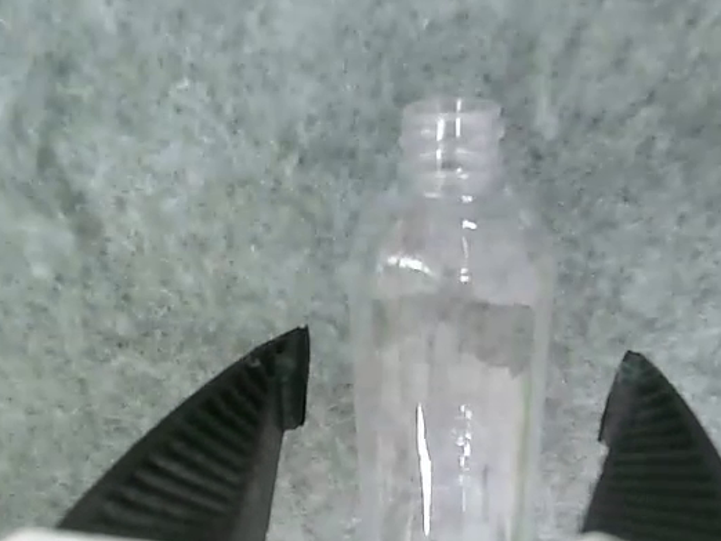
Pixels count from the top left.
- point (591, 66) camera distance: 5.2 in
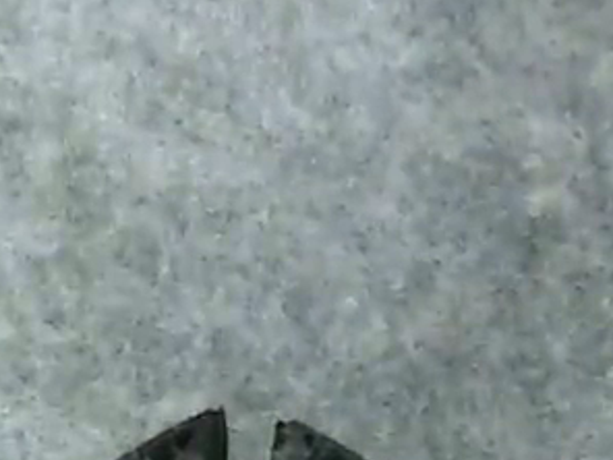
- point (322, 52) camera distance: 5.8 in
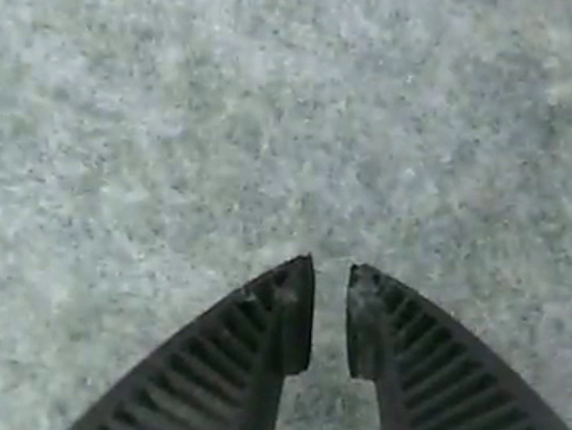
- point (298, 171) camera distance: 5.5 in
